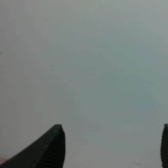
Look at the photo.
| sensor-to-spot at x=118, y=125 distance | 41.6cm |
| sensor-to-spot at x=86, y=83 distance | 39.3cm |
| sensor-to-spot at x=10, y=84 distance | 42.4cm |
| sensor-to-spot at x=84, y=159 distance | 46.3cm |
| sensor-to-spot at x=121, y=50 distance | 35.4cm |
